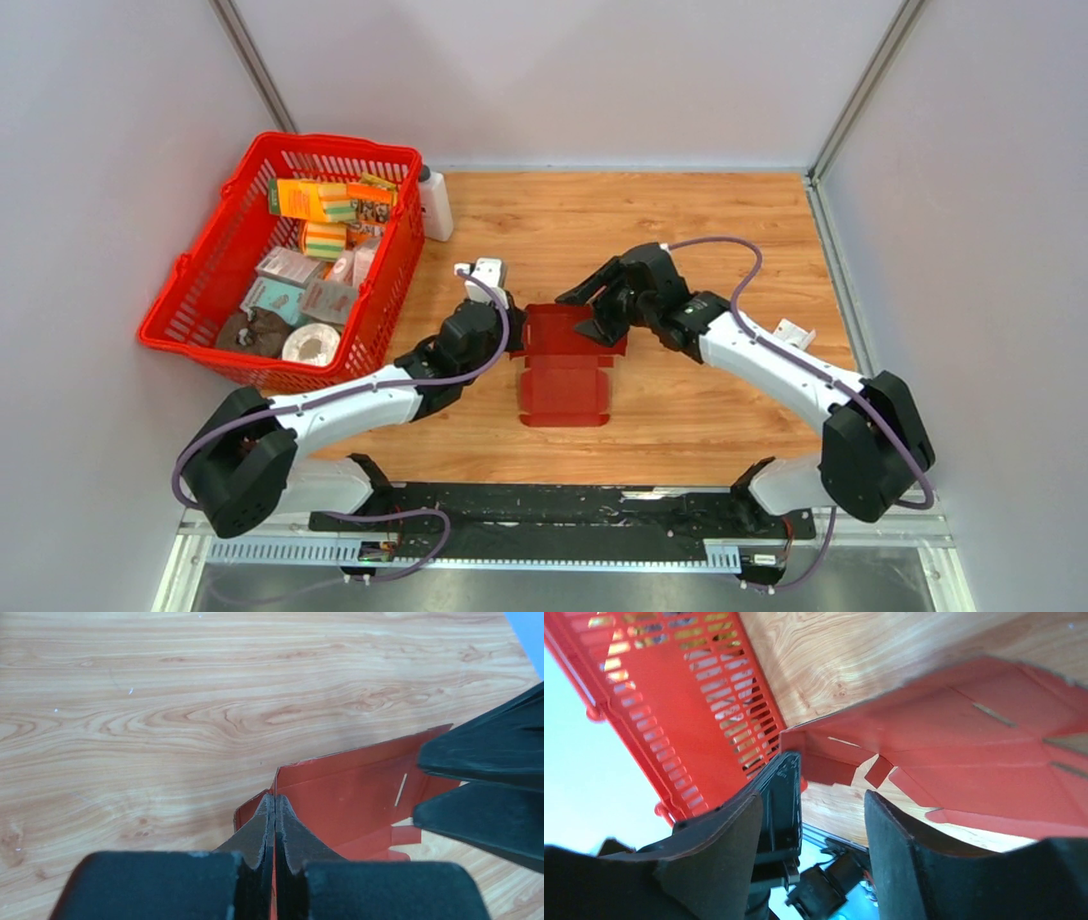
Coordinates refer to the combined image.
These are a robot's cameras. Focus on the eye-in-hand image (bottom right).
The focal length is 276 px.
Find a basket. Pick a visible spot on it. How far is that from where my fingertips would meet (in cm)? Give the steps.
Where the fingertips would meet: at (802, 797), depth ~ 14.9 cm
Basket: at (672, 695), depth ~ 37.9 cm
Forward = object depth - fingertip depth = 37.9 - 14.9 = 23.0 cm
Right of the fingertips ~ -18.9 cm
Down from the fingertips ~ -11.3 cm
Straight-line distance = sqrt(forward**2 + right**2 + down**2) = sqrt(23.0**2 + (-18.9)**2 + (-11.3)**2) = 31.8 cm
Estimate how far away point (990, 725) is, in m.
0.21
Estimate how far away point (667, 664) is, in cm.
37.2
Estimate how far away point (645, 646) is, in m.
0.35
